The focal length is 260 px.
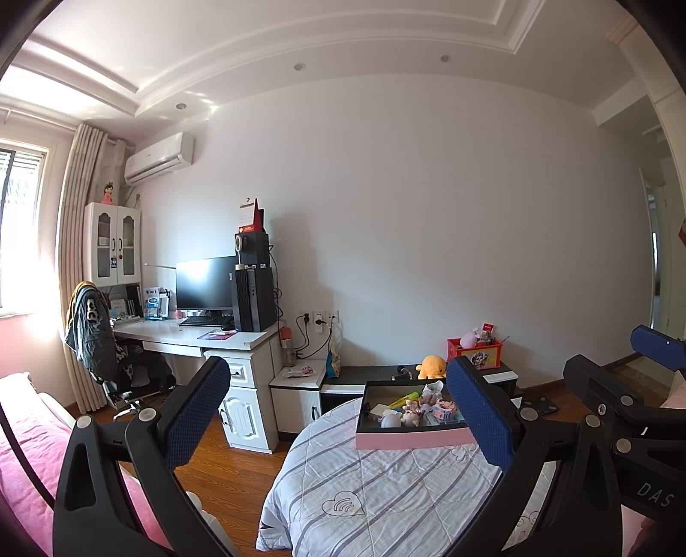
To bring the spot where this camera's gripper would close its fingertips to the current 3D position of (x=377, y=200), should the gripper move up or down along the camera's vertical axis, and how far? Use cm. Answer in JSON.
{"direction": "up", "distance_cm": 56.8}

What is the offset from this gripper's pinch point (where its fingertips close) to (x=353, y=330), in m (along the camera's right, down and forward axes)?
(0.111, 0.284, 1.592)

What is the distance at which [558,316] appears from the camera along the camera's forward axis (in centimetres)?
150.4

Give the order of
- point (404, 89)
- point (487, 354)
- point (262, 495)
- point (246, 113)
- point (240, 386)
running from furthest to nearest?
1. point (246, 113)
2. point (404, 89)
3. point (487, 354)
4. point (240, 386)
5. point (262, 495)

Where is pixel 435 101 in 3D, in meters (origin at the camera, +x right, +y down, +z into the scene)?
(0.757, -1.380, 1.567)

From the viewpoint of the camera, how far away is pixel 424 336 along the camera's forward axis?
5.447ft

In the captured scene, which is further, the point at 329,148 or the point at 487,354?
the point at 329,148

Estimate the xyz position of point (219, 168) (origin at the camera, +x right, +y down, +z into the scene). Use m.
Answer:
(-0.930, -0.901, 1.818)

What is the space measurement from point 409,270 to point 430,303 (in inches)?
10.30

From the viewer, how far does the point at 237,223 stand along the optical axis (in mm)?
1806

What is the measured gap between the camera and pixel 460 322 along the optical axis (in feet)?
5.33

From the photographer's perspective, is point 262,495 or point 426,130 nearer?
point 262,495

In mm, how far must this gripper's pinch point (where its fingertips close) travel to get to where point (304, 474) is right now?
424

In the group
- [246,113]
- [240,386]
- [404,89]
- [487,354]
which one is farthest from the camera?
[246,113]

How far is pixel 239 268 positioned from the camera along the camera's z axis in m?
1.45

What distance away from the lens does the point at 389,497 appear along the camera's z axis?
1.060 ft

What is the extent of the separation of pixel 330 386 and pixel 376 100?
2.01 meters

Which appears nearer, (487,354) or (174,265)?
(487,354)

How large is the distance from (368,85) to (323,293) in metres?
1.64

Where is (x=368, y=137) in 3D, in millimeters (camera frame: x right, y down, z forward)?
(227, -1019, 1655)

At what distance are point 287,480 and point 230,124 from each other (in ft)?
7.67

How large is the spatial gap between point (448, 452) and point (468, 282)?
1.40m

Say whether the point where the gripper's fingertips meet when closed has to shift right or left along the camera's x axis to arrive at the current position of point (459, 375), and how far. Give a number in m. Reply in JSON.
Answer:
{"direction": "right", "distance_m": 0.052}

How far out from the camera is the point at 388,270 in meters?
1.68

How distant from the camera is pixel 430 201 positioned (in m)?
1.62

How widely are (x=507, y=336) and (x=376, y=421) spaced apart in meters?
1.53

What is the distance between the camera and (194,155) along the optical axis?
1.85 meters
